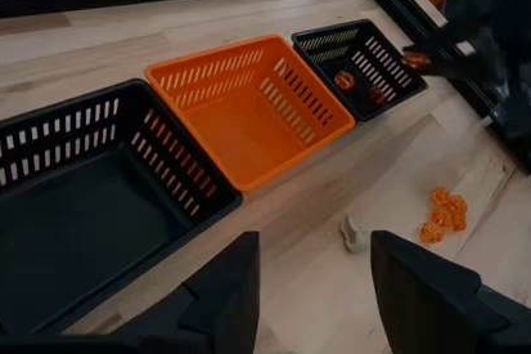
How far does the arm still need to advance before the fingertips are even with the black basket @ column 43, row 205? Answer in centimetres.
14.5
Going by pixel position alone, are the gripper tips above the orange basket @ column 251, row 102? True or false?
False.
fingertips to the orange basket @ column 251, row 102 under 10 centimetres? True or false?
False.
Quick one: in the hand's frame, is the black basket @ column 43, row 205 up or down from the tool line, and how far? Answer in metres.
0.051 down
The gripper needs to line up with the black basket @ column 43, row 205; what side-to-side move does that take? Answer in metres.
0.165 to the left
